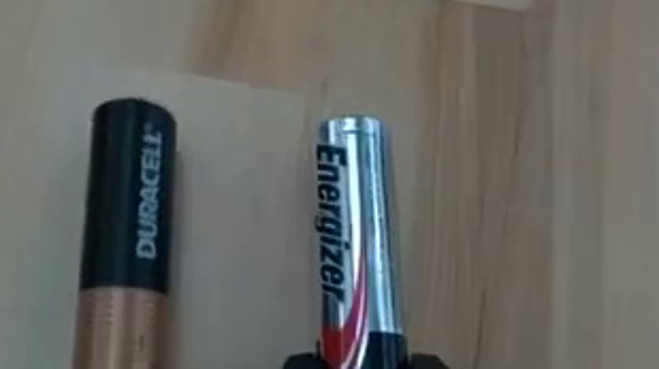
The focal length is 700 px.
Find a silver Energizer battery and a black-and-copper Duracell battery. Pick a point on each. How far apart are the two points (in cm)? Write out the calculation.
Silver Energizer battery: pixel (355, 289), depth: about 10.5 cm
Black-and-copper Duracell battery: pixel (129, 250), depth: about 10.5 cm
Gap across the image: about 3.5 cm
Depth gap = 10.5 - 10.5 = 0.0 cm
Total distance = sqrt(gap across the image^2 + depth gap^2) = sqrt(3.5^2 + 0.0^2) = 3.5 cm
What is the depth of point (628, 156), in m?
0.127
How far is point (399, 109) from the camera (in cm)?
12.8
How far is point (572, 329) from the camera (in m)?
0.117
